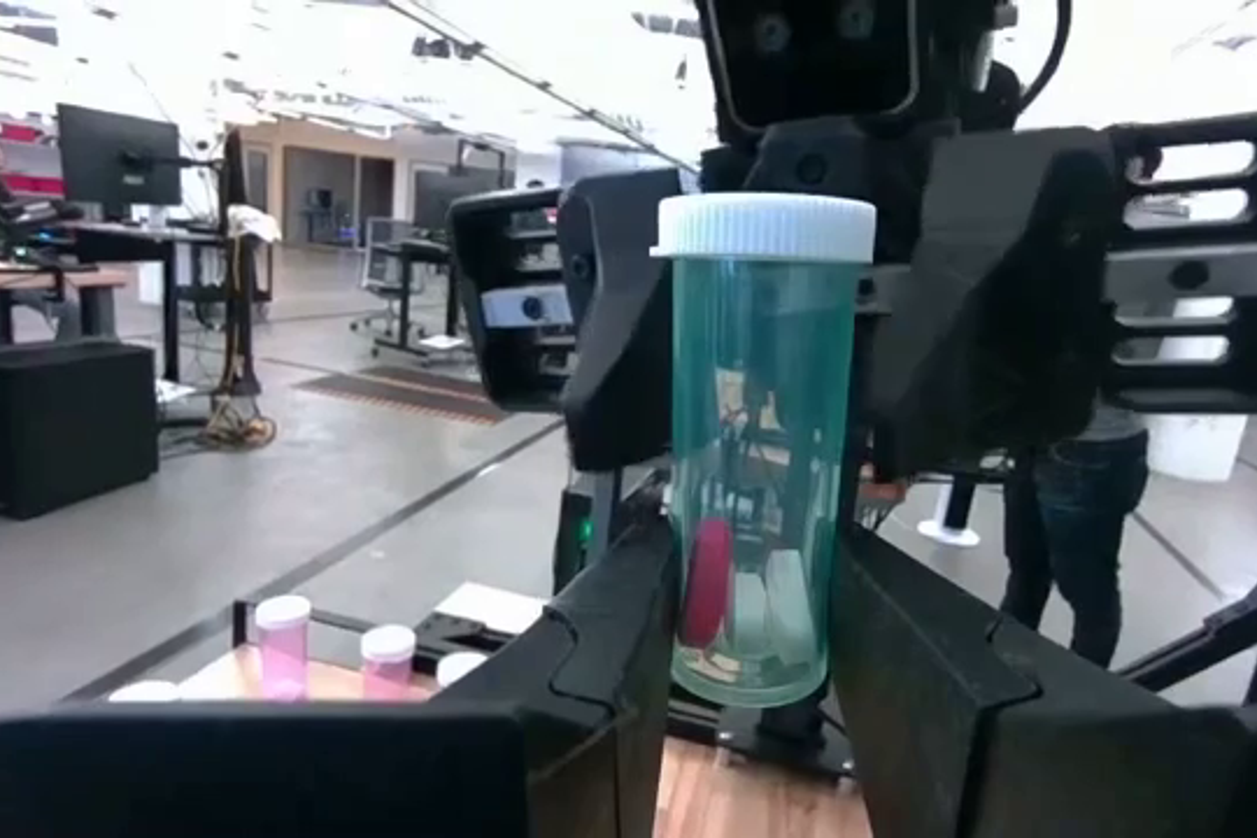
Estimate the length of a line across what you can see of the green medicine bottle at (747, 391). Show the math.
Physical size ≈ 6.2 cm
Edge pixels: (713, 698), (769, 194)
Apparent size = √((769 − 713)² + (698 − 194)²) = 507 px
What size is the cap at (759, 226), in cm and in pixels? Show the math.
Physical size ≈ 2.6 cm
Edge pixels: (660, 223), (874, 230)
Apparent size = √((874 − 660)² + (230 − 223)²) = 214 px
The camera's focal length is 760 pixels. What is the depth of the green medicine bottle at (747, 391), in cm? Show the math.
Depth = focal length × physical size ÷ apparent size = 760 × 6.2 ÷ 507 = 9.3 cm
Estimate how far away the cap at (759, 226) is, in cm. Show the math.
Depth = focal length × physical size ÷ apparent size = 760 × 2.6 ÷ 214 = 9.2 cm
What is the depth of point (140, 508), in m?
2.74
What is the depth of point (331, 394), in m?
4.40
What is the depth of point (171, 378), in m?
3.67
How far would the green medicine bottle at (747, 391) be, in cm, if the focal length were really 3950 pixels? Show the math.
Depth = focal length × physical size ÷ apparent size = 3950 × 6.2 ÷ 507 = 48.3 cm
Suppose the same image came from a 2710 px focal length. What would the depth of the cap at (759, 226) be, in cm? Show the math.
Depth = focal length × physical size ÷ apparent size = 2710 × 2.6 ÷ 214 = 32.9 cm
